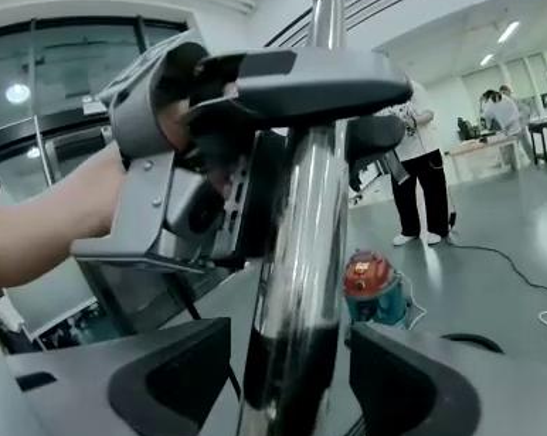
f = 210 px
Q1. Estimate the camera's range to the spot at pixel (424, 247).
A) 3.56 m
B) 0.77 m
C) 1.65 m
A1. C

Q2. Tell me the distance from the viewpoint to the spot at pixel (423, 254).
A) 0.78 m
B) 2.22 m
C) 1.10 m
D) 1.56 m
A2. D

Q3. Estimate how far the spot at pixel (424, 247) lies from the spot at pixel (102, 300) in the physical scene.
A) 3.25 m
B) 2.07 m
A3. A

